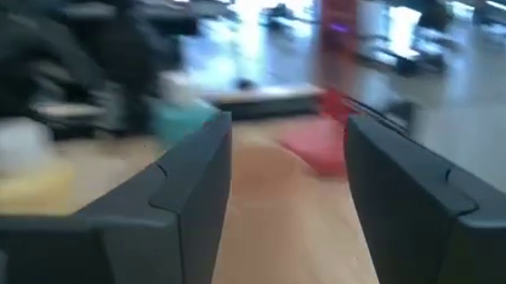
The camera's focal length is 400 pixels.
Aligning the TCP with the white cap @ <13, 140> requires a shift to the left.
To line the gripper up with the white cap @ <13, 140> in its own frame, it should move 145 millimetres to the left and 46 millimetres down.
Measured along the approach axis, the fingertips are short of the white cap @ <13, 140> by 95 millimetres.
